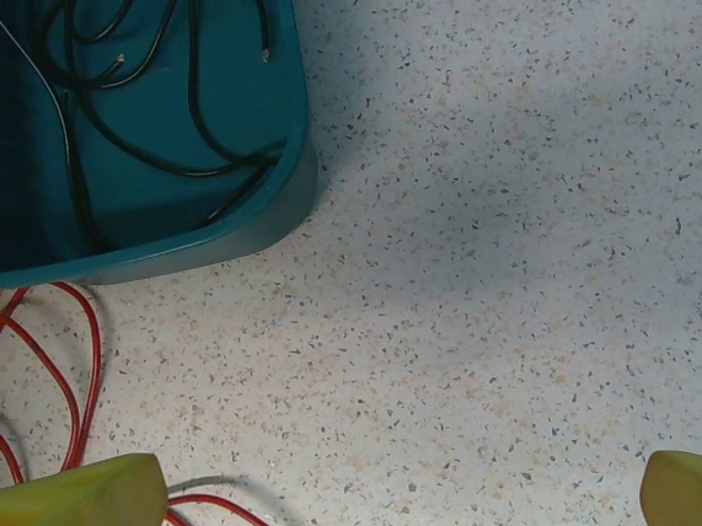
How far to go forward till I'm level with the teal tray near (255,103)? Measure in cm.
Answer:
19.1 cm
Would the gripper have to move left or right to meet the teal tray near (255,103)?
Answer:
left
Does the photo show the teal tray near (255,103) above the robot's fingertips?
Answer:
yes
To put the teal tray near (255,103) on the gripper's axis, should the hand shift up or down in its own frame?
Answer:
up
